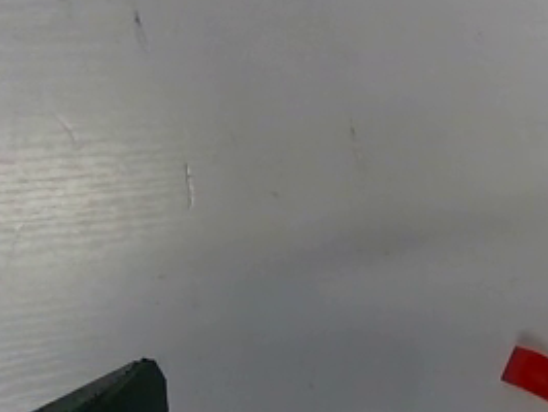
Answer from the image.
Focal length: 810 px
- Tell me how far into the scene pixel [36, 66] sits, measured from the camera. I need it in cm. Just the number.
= 30.0
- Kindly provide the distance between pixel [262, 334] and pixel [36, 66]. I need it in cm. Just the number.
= 12.2
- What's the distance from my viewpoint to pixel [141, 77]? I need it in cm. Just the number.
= 30.4
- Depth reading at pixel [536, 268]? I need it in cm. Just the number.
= 32.3
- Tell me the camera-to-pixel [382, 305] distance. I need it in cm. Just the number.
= 31.3
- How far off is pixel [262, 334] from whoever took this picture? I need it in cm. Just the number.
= 30.6
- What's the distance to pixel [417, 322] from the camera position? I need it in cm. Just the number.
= 31.4
